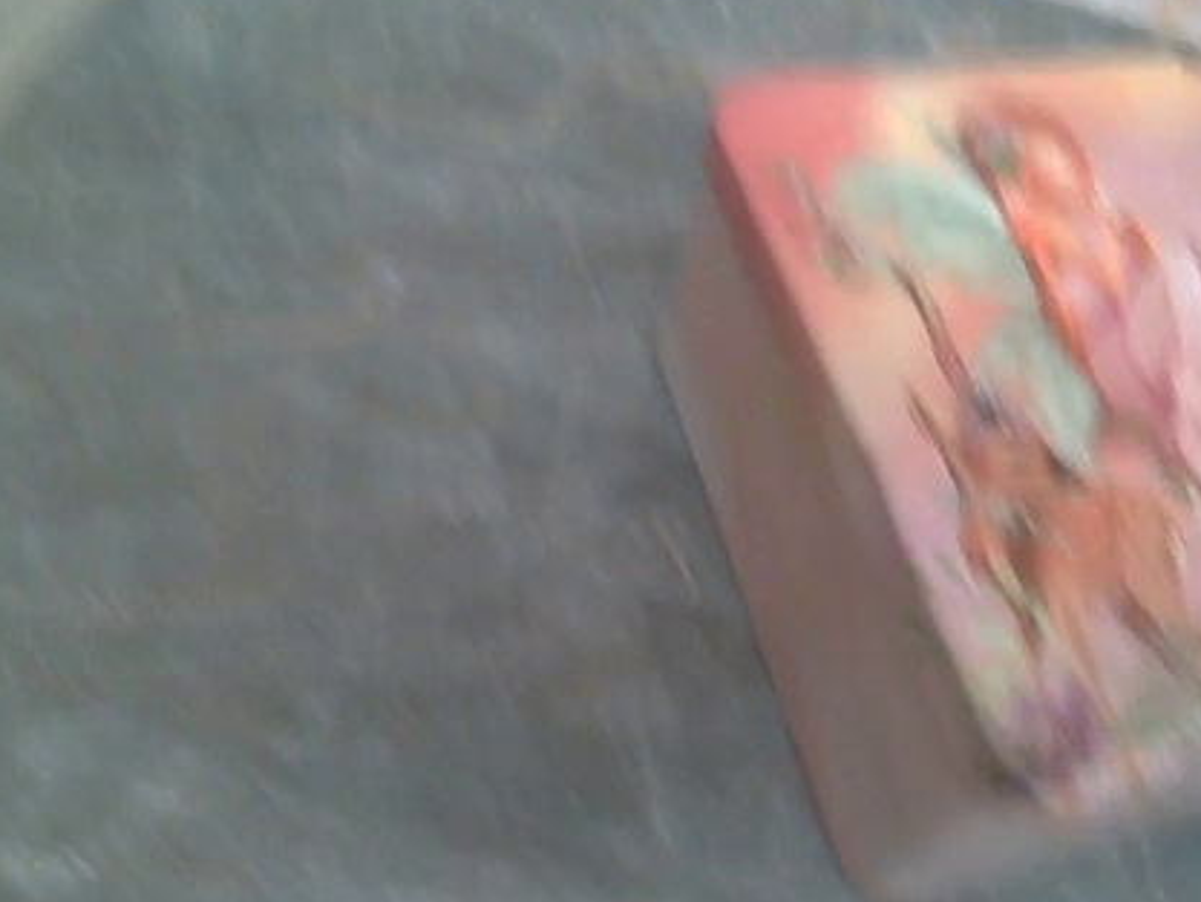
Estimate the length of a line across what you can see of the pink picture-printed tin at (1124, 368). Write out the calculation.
Actual span ≈ 19.2 cm
Opposite edges: (1113, 64), (1142, 827)
Span in pixels = √((1142 − 1113)² + (827 − 64)²) = 764 px
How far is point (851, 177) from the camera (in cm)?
24.8
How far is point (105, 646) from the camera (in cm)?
26.0
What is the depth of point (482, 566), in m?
0.286
